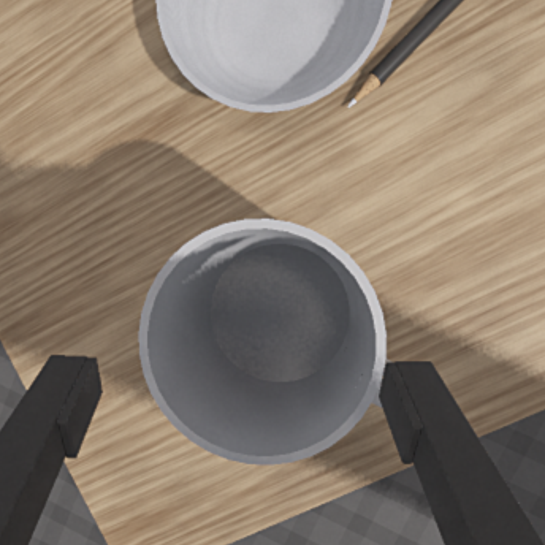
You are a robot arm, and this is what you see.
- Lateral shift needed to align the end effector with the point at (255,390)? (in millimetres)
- right by 6mm
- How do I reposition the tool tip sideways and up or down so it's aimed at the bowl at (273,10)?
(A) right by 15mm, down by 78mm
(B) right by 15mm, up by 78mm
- (B)
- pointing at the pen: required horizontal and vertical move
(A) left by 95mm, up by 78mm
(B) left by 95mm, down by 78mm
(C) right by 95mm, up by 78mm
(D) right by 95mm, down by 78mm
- (C)
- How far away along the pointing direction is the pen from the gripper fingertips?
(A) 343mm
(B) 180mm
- (B)
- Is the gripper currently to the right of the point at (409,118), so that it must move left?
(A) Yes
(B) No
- (B)
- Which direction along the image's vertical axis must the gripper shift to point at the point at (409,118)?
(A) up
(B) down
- (A)
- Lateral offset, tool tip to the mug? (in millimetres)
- right by 10mm
